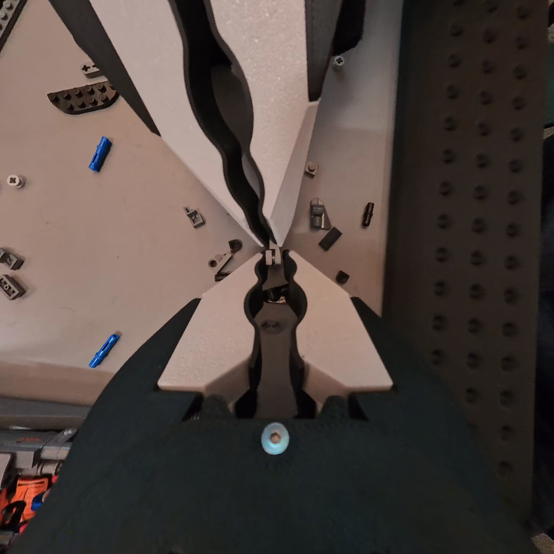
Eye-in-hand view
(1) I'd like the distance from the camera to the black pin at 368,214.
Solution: approx. 6.4 in
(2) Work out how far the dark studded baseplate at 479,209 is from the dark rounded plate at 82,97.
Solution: approx. 10.9 in
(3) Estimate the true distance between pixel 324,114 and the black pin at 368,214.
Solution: approx. 3.2 in
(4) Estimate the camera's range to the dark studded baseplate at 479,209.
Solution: approx. 6.0 in
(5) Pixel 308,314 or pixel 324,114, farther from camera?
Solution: pixel 324,114
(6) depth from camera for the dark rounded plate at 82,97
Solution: approx. 6.3 in
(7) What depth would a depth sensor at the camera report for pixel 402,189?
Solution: approx. 6.3 in
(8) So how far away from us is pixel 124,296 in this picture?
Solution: approx. 6.3 in
